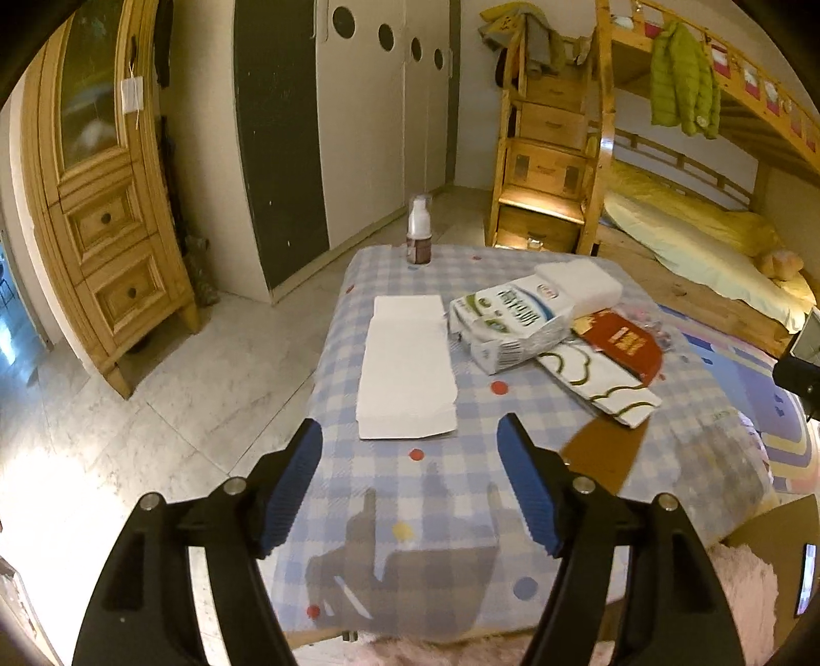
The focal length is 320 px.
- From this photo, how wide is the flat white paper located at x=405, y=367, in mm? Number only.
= 77
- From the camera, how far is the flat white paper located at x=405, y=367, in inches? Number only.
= 10.5
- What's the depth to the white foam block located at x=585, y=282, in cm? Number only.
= 29.7
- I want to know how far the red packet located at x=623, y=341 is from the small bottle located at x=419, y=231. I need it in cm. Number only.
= 27.3
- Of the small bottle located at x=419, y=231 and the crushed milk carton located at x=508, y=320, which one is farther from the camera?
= small bottle
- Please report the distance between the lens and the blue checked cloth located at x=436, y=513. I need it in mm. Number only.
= 172
